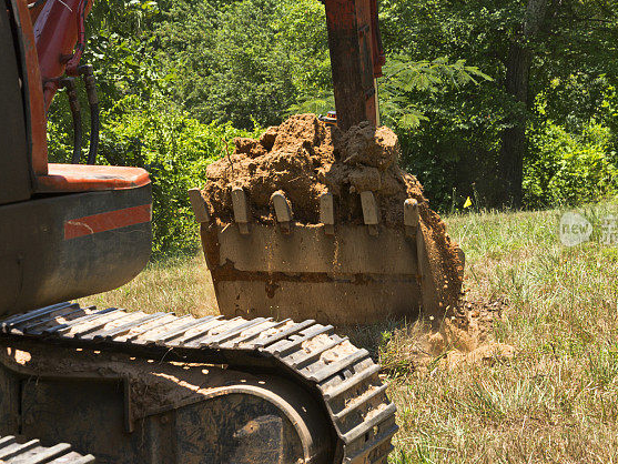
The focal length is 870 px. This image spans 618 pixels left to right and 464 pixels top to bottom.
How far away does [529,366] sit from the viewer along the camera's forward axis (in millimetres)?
4758

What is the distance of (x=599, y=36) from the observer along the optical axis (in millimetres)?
15998

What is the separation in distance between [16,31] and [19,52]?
0.07 metres

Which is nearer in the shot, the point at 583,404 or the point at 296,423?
the point at 296,423

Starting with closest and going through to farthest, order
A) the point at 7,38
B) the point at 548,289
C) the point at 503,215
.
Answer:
the point at 7,38
the point at 548,289
the point at 503,215

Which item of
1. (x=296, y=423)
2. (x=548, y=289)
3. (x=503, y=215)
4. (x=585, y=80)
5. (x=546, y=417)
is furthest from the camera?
(x=585, y=80)

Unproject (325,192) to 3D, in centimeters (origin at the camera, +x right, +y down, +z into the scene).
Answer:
(10, -24, 535)

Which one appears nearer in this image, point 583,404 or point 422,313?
point 583,404

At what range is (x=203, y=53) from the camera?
26.6 m

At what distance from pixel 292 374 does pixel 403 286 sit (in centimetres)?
206

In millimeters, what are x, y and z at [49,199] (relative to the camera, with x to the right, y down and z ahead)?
(-891, -113, 3055)

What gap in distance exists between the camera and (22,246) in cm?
295

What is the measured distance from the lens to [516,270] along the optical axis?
23.1ft

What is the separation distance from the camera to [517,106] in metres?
15.5

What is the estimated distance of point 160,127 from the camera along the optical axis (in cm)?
1525

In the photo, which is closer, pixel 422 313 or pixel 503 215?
pixel 422 313

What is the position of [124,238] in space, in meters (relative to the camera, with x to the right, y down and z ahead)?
(-0.71, 0.02, 3.41)

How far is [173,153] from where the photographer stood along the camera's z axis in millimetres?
15393

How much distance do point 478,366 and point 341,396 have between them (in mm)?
1744

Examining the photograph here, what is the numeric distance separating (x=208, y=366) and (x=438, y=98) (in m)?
13.2

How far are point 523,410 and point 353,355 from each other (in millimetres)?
1074

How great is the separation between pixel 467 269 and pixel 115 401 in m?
4.23

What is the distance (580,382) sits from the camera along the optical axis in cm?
446
